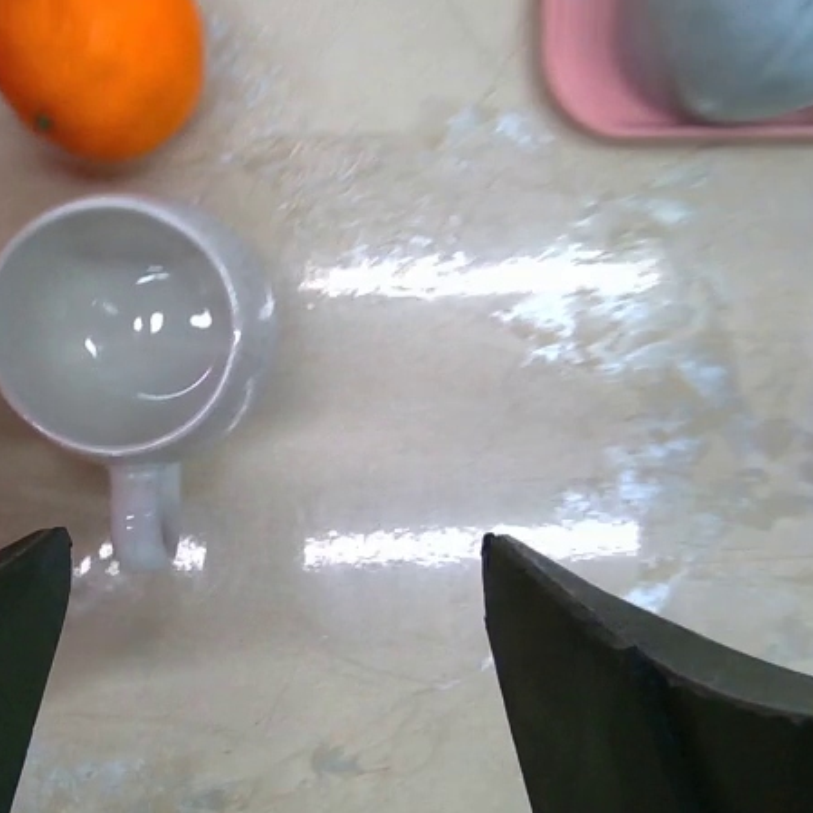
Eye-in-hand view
> If only the left half of the picture were kept, would the part of the pink tray @ (603, 76) be cropped out?
yes
> Sorting detections by x descending, would the white mug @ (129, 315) come before or after an object sitting exactly at the image centre?
after
